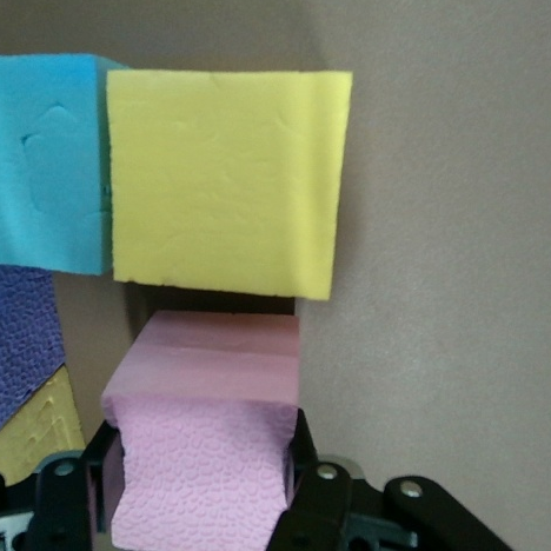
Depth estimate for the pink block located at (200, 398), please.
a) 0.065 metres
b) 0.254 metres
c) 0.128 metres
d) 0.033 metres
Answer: c
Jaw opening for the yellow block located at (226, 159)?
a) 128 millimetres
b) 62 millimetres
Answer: b
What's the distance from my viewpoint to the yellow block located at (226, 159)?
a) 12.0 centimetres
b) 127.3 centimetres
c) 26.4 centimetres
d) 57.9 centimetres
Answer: a
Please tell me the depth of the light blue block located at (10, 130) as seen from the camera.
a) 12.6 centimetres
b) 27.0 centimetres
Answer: a
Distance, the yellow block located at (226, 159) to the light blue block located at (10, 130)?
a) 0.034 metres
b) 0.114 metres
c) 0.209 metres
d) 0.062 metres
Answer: d
